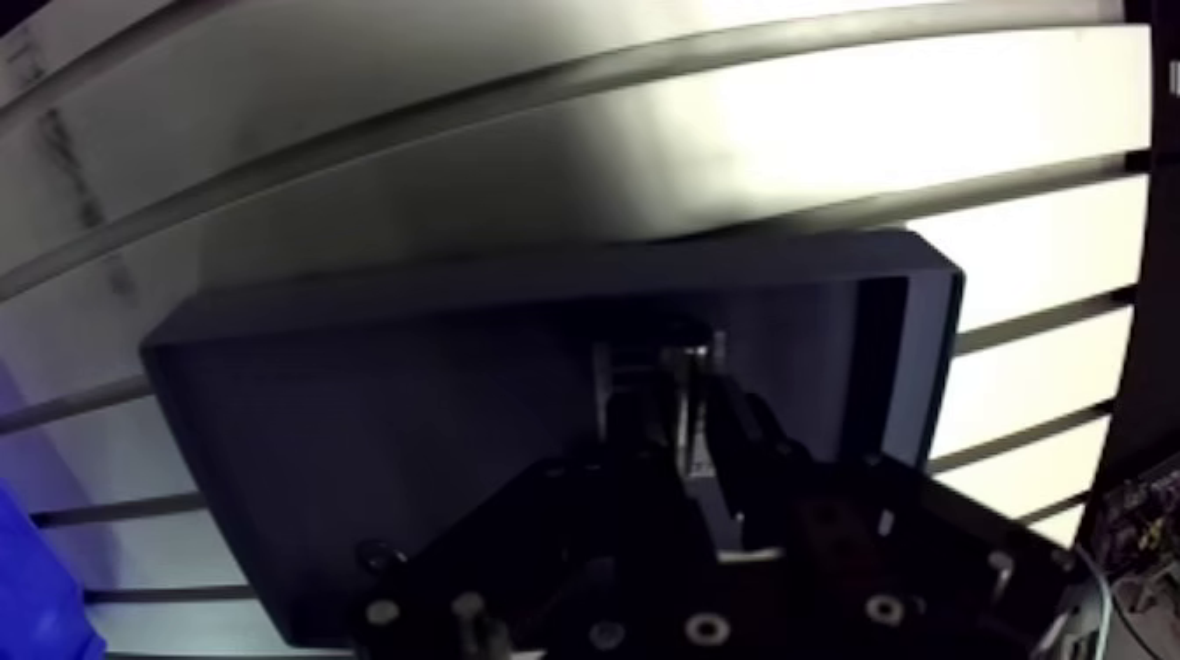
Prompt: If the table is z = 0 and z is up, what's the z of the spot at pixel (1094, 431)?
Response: Approximately 0 mm.

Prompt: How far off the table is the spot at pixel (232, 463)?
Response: Approximately 20 mm.

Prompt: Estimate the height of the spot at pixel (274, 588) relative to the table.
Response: Approximately 26 mm.

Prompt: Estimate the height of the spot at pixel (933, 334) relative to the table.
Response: Approximately 29 mm.

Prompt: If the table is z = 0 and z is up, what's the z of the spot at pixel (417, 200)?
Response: Approximately 0 mm.

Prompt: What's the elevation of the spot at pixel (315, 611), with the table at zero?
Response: Approximately 20 mm.

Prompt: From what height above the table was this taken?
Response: Approximately 162 mm.

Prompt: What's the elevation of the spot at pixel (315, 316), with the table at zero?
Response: Approximately 31 mm.

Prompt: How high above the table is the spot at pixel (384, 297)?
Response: Approximately 24 mm.

